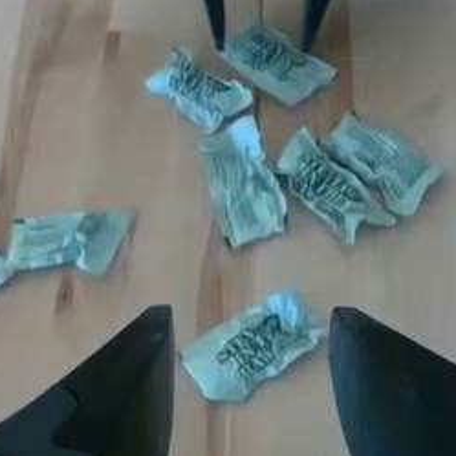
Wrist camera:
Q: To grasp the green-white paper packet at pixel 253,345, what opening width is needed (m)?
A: 0.027 metres.
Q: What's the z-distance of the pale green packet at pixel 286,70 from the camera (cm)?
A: 28.6 centimetres.
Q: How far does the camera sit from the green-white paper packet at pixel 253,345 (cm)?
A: 22.5 centimetres.
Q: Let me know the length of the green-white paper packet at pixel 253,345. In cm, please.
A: 5.1 centimetres.
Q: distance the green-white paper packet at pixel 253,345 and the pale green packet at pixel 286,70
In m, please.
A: 0.136 metres.
